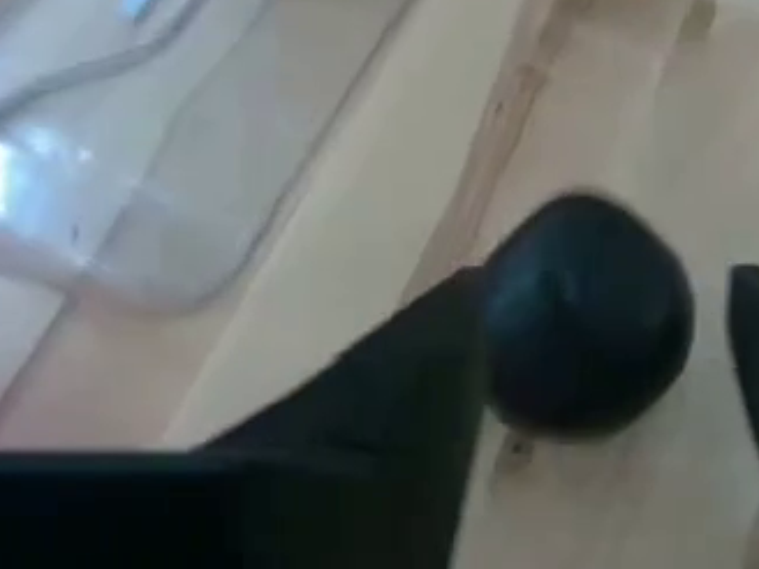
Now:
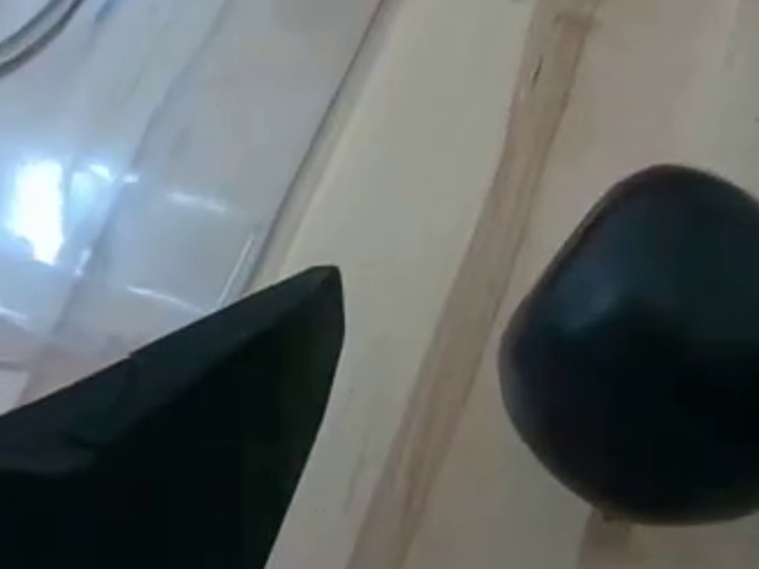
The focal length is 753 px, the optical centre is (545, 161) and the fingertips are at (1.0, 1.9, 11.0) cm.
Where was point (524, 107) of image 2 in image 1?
[487, 132]
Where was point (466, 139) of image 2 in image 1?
[439, 154]
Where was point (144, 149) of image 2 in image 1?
[172, 136]
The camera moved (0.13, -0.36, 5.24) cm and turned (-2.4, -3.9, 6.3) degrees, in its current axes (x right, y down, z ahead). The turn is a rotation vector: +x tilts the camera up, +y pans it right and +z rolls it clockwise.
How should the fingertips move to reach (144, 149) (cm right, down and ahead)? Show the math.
Same point in image 1: (172, 136)
Lens distortion: small
Without the rotation = (172, 136) rotated by (2.4, 3.9, -6.3) degrees = (231, 143)
Shift in x = 231 - 144 = 87 px
Pixels from centre = 231 - 545 = -314 px
Depth = (focal length × move right - pixels from centre × move ahead) / shift = (753 × 0.13 - (-314) × 5.24) / 87 = (97.89 - (-1645.36)) / 87 = 1743.25 / 87 = 20.0 cm
Right of the camera = (x - centre x) × depth / focal length = (144 - 545) × 20.0 / 753 = -10.7 cm
Down from the camera = (y - centre y) × depth / focal length = (149 - 161) × 20.0 / 753 = -0.3 cm
From the fingertips = (right, down, depth) - fingertips = (-10.7, -0.3, 20.0) - (1.0, 1.9, 11.0) = (-11.7, -2.2, 9.0) cm
Between the fingers? no
